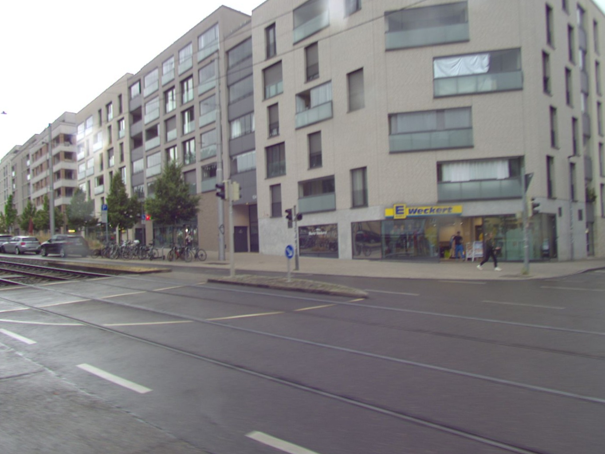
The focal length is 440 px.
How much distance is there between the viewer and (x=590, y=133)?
106 ft

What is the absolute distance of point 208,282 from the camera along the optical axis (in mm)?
15503

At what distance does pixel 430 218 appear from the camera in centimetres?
2537

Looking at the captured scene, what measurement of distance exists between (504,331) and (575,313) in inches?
111

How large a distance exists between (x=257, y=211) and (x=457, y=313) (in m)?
30.5

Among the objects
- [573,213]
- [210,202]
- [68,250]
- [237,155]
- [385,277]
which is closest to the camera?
[385,277]

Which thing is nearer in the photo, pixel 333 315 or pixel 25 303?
pixel 333 315

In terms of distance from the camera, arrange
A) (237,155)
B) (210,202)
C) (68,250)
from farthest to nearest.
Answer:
(210,202) > (237,155) > (68,250)

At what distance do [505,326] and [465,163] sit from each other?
63.1ft

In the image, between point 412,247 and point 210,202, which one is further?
point 412,247

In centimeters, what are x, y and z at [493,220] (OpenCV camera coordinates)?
(1030, -34, 2523)

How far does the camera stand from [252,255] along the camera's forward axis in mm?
37619

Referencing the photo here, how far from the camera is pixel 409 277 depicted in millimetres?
19271

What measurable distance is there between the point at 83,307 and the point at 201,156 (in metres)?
30.7

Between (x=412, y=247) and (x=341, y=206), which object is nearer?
(x=341, y=206)

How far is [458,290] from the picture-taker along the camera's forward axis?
46.8ft

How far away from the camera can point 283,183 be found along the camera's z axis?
31.7 meters

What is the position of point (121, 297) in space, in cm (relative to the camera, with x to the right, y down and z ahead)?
(-503, 189, 1180)

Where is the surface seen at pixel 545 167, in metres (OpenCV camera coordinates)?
(13.09, -3.10, 25.57)

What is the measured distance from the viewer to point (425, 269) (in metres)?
23.8

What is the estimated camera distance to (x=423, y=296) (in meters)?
12.2

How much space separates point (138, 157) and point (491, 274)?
40556mm

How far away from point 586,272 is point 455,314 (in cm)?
1520
